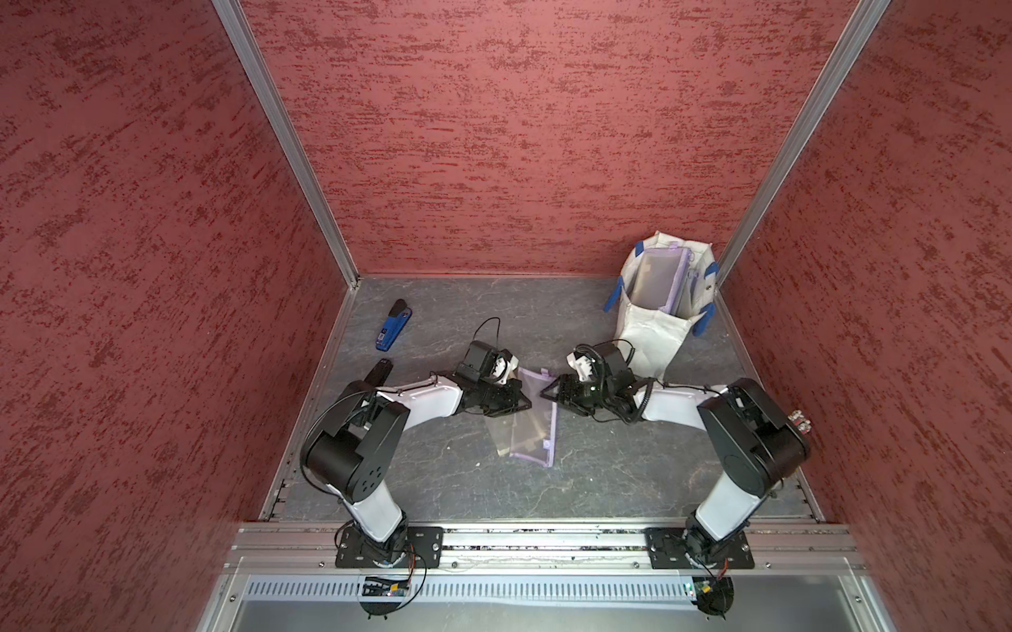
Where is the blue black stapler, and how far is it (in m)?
(400, 313), 1.119 m
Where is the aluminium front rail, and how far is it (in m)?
(779, 547), 0.769 m
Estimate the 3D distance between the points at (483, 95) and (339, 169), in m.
0.424
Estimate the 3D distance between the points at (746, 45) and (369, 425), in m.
0.986
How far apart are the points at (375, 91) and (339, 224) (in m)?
0.422
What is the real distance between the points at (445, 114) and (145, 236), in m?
0.593
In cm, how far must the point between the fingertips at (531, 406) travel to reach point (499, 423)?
9.4
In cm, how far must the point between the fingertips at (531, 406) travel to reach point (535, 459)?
11.6
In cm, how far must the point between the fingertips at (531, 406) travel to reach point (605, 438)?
19.2
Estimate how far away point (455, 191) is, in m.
1.018
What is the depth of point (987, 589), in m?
0.552
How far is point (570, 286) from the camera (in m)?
1.215
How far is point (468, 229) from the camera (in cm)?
111.7
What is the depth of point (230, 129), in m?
0.744
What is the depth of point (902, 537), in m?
0.667
